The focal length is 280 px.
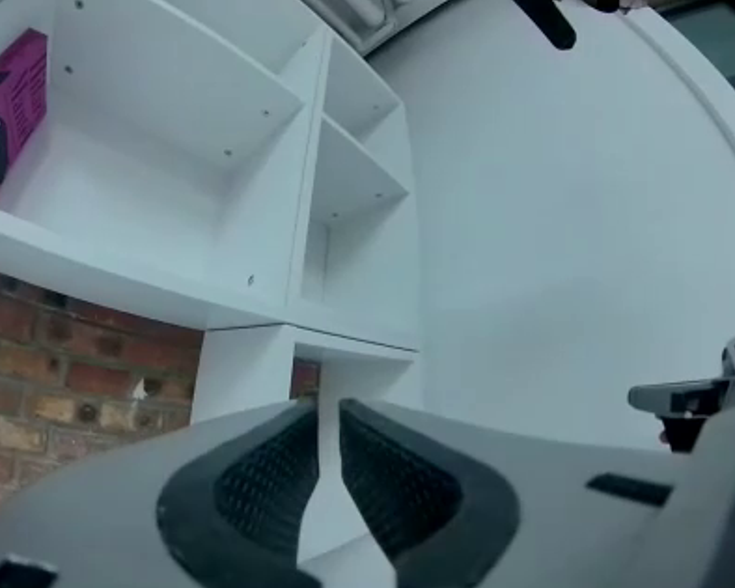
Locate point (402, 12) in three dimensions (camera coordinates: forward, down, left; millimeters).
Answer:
(963, -1326, -217)

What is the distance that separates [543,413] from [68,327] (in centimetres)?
85.2

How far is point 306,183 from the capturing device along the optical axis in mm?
338

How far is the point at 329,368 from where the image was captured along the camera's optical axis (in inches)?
23.65

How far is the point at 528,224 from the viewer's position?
60.7 centimetres

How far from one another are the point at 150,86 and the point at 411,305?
1.906ft

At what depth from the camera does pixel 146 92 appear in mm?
291

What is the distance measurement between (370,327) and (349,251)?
302mm

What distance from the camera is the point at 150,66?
25.1cm

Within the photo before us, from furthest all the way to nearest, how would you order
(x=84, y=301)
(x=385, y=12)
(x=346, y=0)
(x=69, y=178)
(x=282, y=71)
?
(x=385, y=12), (x=346, y=0), (x=282, y=71), (x=84, y=301), (x=69, y=178)

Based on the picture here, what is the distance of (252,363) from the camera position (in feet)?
1.007

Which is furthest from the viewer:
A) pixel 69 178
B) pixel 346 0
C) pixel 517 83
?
pixel 346 0

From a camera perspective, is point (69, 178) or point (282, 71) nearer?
point (69, 178)

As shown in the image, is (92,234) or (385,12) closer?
(92,234)

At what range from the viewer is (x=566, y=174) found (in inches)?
22.27

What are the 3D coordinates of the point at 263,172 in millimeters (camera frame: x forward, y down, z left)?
(391, -188, 159)

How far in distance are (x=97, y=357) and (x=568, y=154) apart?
1.051 meters

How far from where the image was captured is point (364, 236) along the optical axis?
63.6 cm

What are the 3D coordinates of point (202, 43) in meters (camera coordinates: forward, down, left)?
(0.242, -0.326, 0.209)

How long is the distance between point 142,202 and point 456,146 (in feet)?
2.740

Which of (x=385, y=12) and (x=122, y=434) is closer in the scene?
(x=122, y=434)

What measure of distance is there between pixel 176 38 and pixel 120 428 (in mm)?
611

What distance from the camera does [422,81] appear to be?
94.5 centimetres
